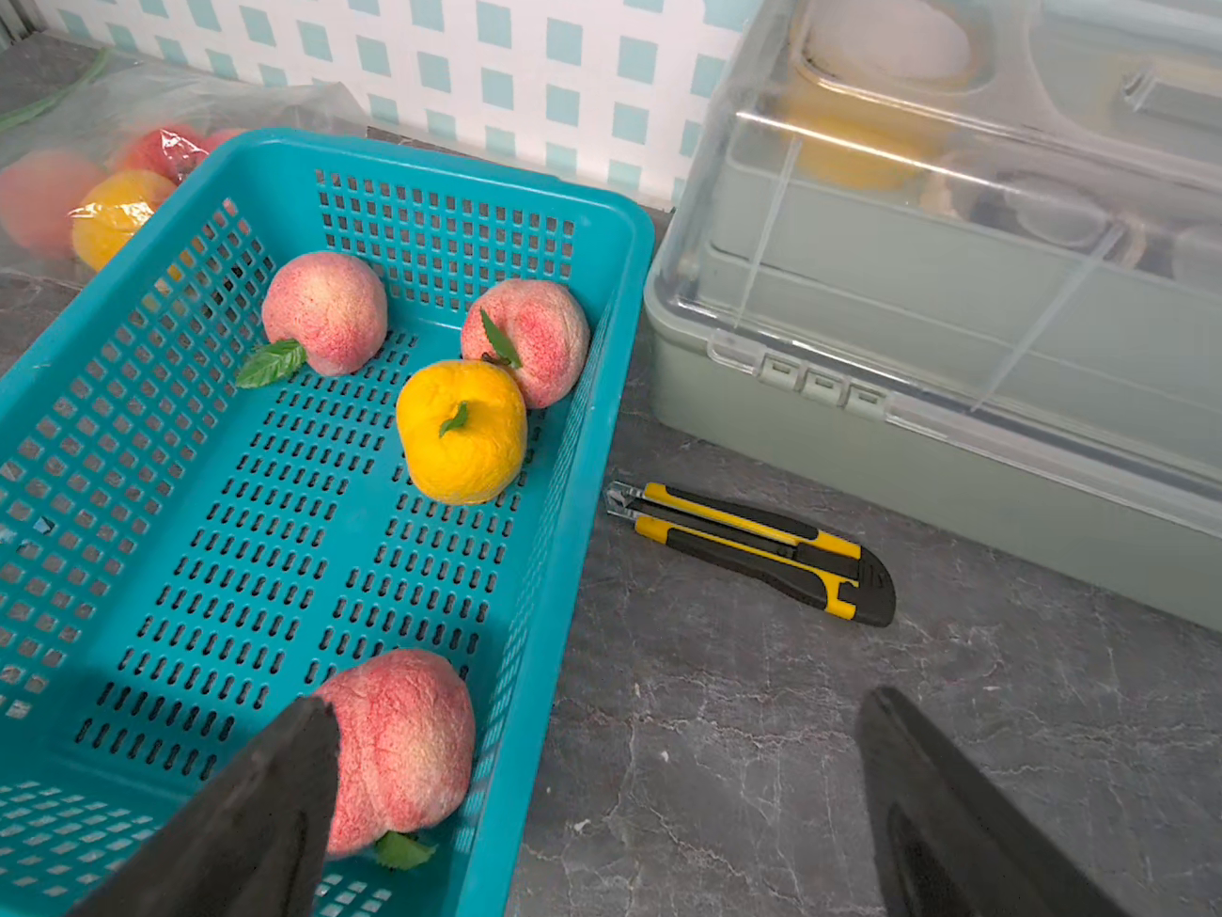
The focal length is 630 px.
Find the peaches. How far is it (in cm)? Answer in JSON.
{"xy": [326, 312], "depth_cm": 36.8}
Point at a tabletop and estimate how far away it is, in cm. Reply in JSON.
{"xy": [779, 773], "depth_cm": 30.3}
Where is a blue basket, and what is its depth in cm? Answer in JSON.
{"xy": [386, 159], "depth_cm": 38.3}
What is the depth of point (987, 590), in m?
0.360
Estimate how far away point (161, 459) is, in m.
0.344
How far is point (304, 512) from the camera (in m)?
0.361
